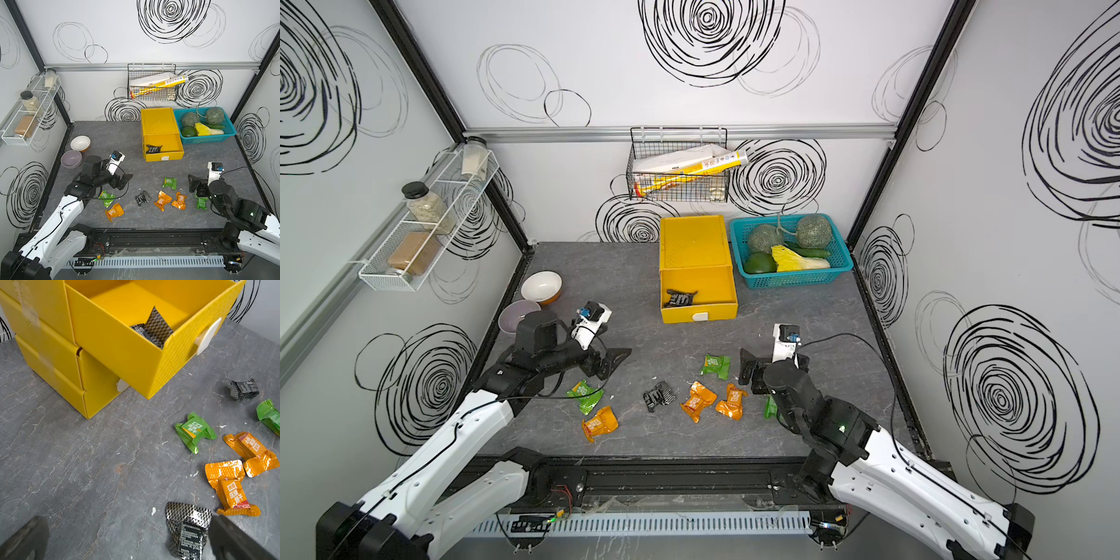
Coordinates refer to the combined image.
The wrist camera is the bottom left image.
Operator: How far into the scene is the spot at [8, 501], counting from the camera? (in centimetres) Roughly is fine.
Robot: 24 cm.
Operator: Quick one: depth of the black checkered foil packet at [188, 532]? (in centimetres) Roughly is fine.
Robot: 25 cm.
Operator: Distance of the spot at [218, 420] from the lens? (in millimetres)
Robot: 389 mm.
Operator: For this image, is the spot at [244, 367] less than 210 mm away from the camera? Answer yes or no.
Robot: No.
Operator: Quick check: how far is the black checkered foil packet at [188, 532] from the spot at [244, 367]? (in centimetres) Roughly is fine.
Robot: 43 cm.
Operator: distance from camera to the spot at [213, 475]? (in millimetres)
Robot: 305 mm.
